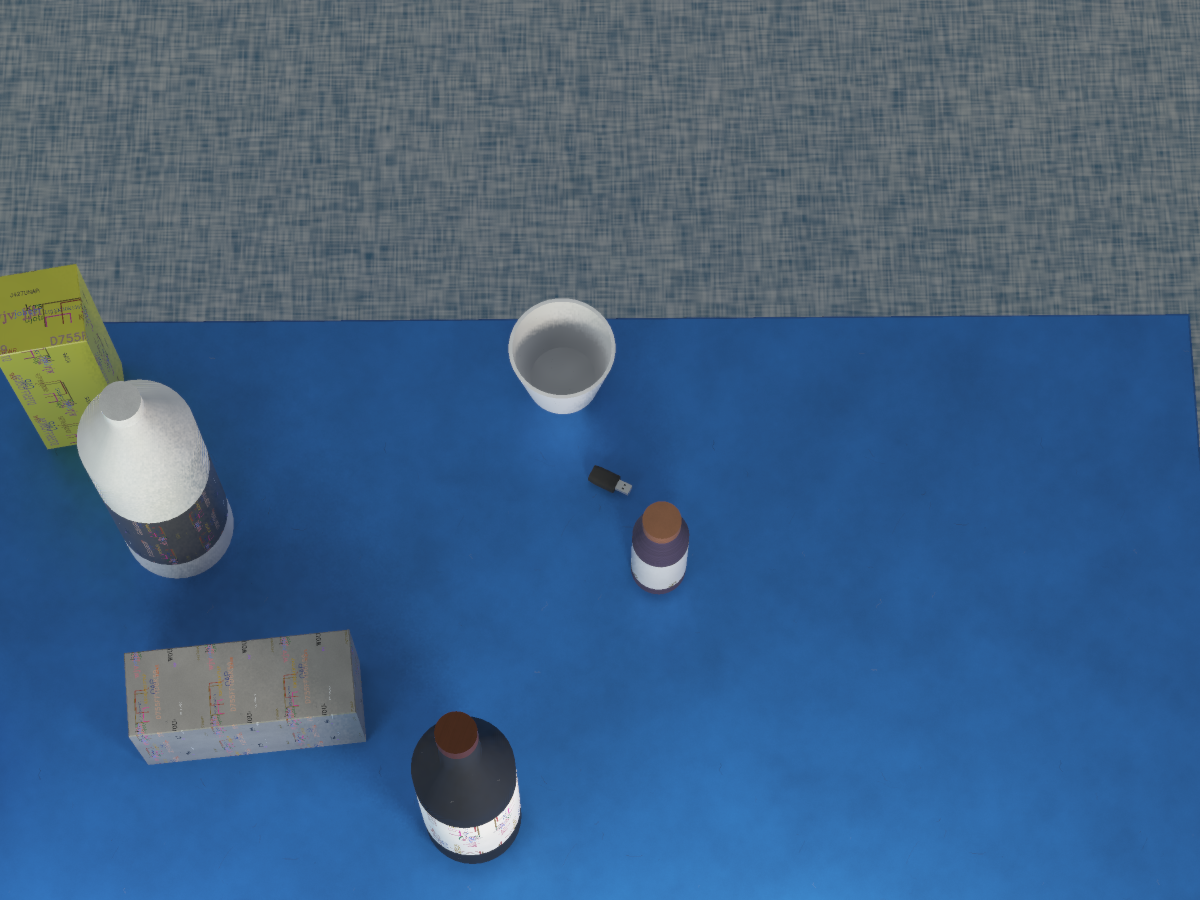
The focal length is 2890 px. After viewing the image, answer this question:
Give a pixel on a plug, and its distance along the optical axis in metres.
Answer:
(608,480), 2.351 metres

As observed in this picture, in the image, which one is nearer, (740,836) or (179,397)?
(179,397)

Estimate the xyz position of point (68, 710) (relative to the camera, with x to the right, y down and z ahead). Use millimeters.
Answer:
(-423, 207, 2302)

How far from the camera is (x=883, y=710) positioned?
2.304 metres

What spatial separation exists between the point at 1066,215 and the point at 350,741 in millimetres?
1273

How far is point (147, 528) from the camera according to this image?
7.227 feet

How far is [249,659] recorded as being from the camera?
2210mm

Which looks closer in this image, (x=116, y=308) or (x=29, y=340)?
(x=29, y=340)

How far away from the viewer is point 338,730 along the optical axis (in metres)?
2.247

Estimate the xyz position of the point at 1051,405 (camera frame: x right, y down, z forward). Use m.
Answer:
(0.372, -0.037, 2.384)

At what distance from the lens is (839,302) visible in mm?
3185

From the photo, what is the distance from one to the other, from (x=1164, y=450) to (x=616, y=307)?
938 millimetres

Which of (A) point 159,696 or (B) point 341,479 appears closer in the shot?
(A) point 159,696

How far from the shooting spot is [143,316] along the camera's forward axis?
125.13 inches

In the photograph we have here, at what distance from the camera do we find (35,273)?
7.152ft

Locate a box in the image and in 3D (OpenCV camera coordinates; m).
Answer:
(54, 349), at (-0.409, -0.075, 2.167)

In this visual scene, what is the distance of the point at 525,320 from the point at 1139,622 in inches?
21.68

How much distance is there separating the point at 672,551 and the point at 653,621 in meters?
0.108

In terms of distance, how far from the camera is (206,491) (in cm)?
220.7
